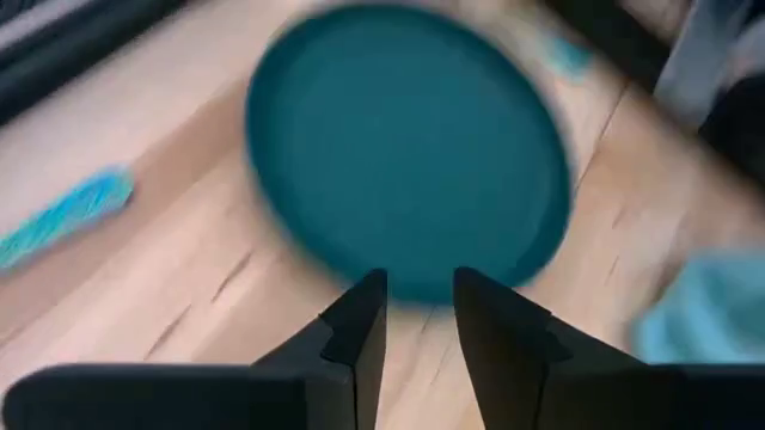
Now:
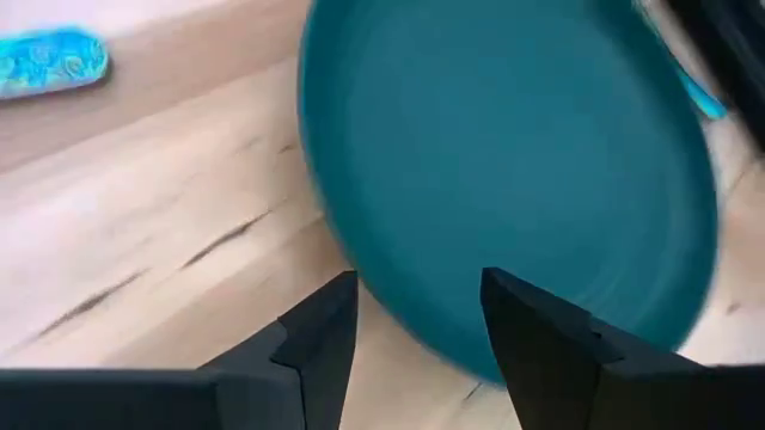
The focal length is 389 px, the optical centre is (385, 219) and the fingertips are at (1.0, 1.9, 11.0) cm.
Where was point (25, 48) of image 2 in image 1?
[85, 196]
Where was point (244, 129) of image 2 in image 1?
[224, 199]
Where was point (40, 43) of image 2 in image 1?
[92, 190]
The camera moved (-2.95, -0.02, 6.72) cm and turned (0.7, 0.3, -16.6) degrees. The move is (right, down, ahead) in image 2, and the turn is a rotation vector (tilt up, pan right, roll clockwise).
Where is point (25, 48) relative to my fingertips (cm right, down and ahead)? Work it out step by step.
Same point in image 1: (85, 196)
Lens distortion: small
With the camera's turn undone = (85, 196) rotated by (-0.7, -0.3, 16.6) degrees = (101, 115)
Disparity in x = 101 − 25 = 76 px
Pixels from centre = 101 − 385 = -284 px
Depth = (focal length × move right − pixels from centre × move ahead) ÷ disparity = (389 × (-2.95) − (-284) × 6.72) ÷ 76 = (-1147.55 − (-1908.48)) ÷ 76 = 760.93 ÷ 76 = 10.0 cm
Right of the camera ≈ -9.4 cm
Down from the camera ≈ -4.5 cm
From the fingertips = (right, down, depth) − fingertips = (-9.4, -4.5, 10.0) − (1.0, 1.9, 11.0) = (-10.4, -6.4, -1.0) cm
Between the fingers? no
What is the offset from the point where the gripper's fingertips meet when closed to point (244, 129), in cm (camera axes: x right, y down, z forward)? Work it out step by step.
Same point in image 1: (224, 199)
Lens distortion: small
With the camera's turn undone = (224, 199) rotated by (-0.7, -0.3, 16.6) degrees = (234, 158)
Disparity in y = 158 − 129 = 29 px
Pixels from centre = 158 − 219 = -61 px
Depth = (focal length × move down − pixels from centre × move ahead) ÷ disparity = (389 × (-0.02) − (-61) × 6.72) ÷ 29 = (-7.78 − (-409.92)) ÷ 29 = 402.14 ÷ 29 = 13.9 cm
Right of the camera = (x − centre x) × depth ÷ focal length = (244 − 385) × 13.9 ÷ 389 = -5.0 cm
Down from the camera = (y − centre y) × depth ÷ focal length = (129 − 219) × 13.9 ÷ 389 = -3.2 cm
From the fingertips = (right, down, depth) − fingertips = (-5.0, -3.2, 13.9) − (1.0, 1.9, 11.0) = (-6.0, -5.1, 2.9) cm
Between the fingers? no
